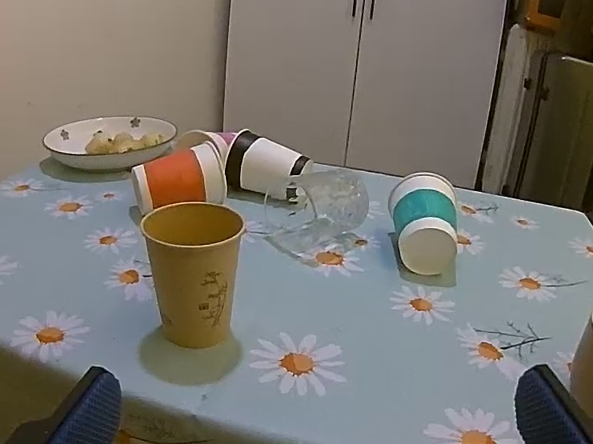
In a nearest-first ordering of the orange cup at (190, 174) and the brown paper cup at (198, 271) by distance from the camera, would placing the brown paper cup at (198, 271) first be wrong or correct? correct
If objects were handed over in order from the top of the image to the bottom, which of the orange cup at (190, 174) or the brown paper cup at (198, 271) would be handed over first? the orange cup
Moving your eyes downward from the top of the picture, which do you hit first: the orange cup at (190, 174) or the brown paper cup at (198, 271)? the orange cup
